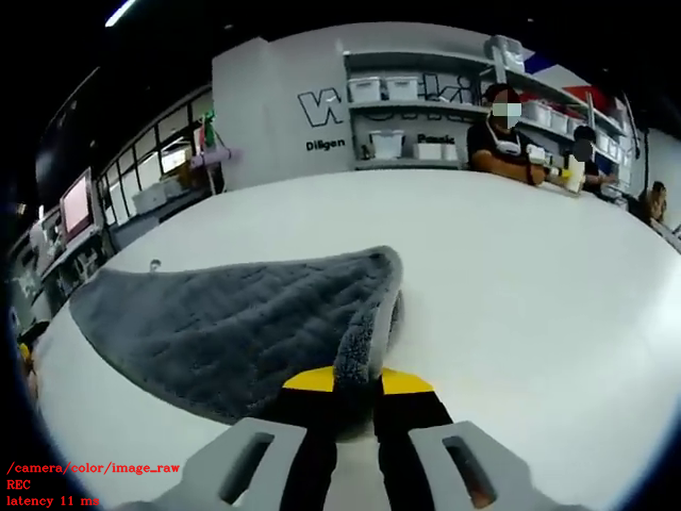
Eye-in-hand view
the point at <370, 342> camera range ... 10 cm
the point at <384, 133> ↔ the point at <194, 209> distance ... 174 cm
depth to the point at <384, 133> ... 182 cm
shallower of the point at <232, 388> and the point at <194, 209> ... The point at <232, 388>
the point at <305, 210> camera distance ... 45 cm
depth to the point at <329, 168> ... 247 cm
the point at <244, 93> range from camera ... 188 cm
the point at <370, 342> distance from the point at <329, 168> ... 266 cm
